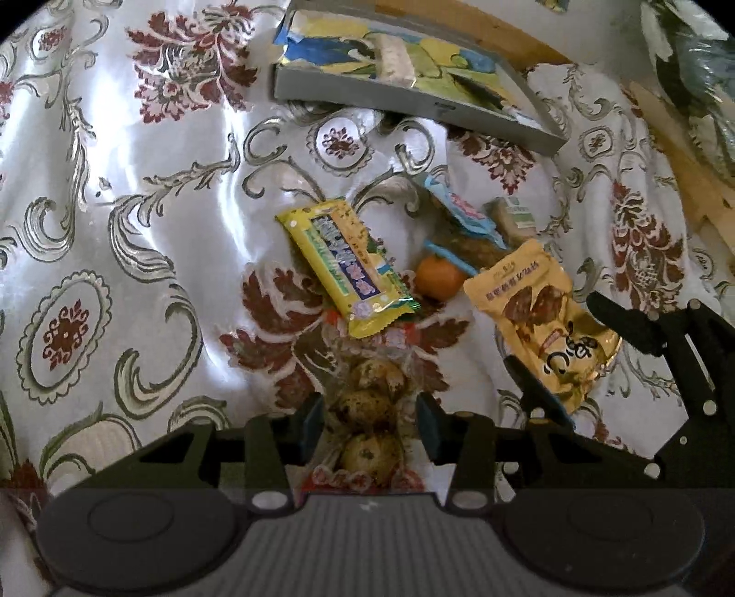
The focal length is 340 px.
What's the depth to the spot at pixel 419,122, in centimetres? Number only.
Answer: 30.7
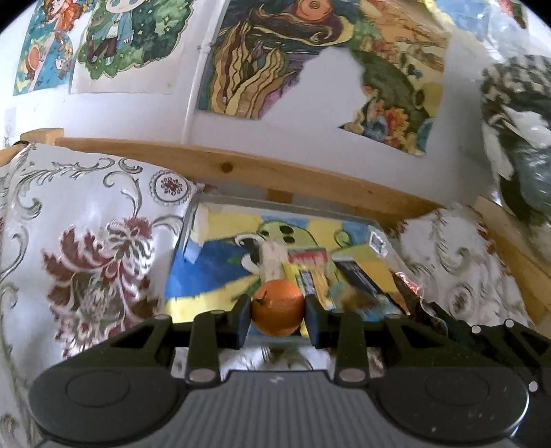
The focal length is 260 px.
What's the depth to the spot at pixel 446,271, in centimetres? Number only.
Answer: 38.3
